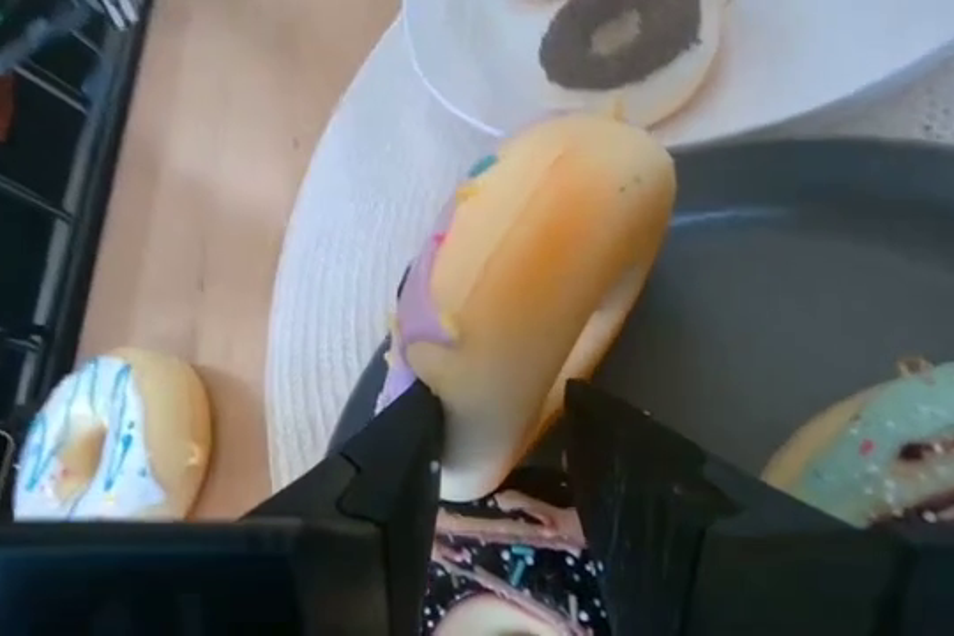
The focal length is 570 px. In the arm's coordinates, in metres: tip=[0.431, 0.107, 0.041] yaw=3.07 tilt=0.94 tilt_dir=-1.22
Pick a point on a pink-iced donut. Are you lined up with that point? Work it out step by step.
Pink-iced donut: pixel (548, 265)
Spot straight below the gripper: (509, 413)
Error right in the picture ≈ 0.018 m
Error up in the picture ≈ 0.014 m
Picture right, in the arm's axes = (cos(yaw), sin(yaw)) = (cos(3.07), sin(3.07)) = (-0.997, 0.072)
Picture up, in the arm's axes = (-sin(yaw), cos(yaw)) = (-0.072, -0.997)
Move = error right · picture right + error up · picture up = 0.018 · (-0.997, 0.072) + 0.014 · (-0.072, -0.997) = (-0.019, -0.013) m
Goal = tip + move = (0.431, 0.107) + (-0.019, -0.013) = (0.412, 0.094) m
Distance to move = √((-0.019)² + (-0.013)²) = 0.023 m
Lined up (within 0.02 m)? 0.023 ≥ 0.02, so no
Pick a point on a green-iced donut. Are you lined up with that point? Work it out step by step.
Green-iced donut: pixel (907, 442)
Spot straight below the gripper: (509, 413)
Error right in the picture ≈ 0.061 m
Error up in the picture ≈ -0.011 m
Picture right, in the arm's axes = (cos(yaw), sin(yaw)) = (cos(3.07), sin(3.07)) = (-0.997, 0.072)
Picture up, in the arm's axes = (-sin(yaw), cos(yaw)) = (-0.072, -0.997)
Move = error right · picture right + error up · picture up = 0.061 · (-0.997, 0.072) + (-0.011) · (-0.072, -0.997) = (-0.060, 0.015) m
Goal = tip + move = (0.431, 0.107) + (-0.060, 0.015) = (0.371, 0.122) m
Distance to move = √((-0.060)² + 0.015²) = 0.062 m
Lined up (within 0.02 m)? 0.062 ≥ 0.02, so no
